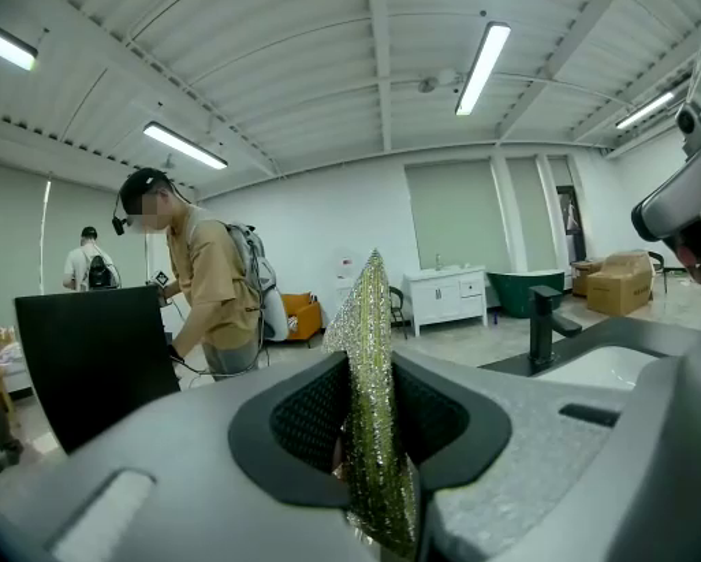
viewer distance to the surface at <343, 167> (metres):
3.1
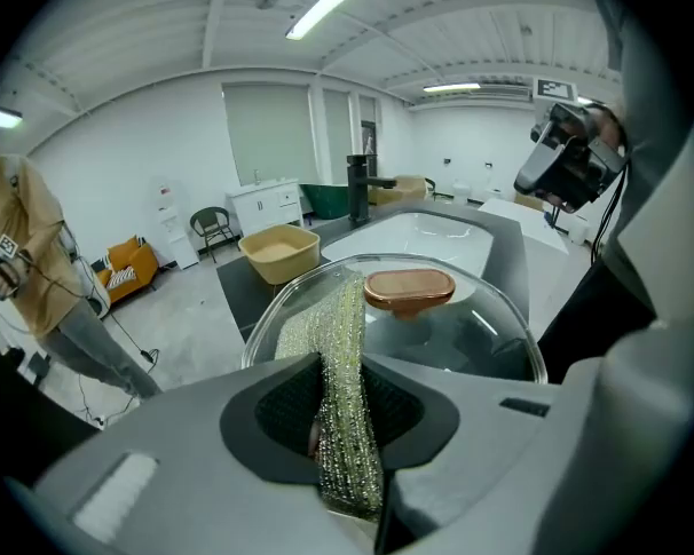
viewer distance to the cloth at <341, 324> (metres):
0.1
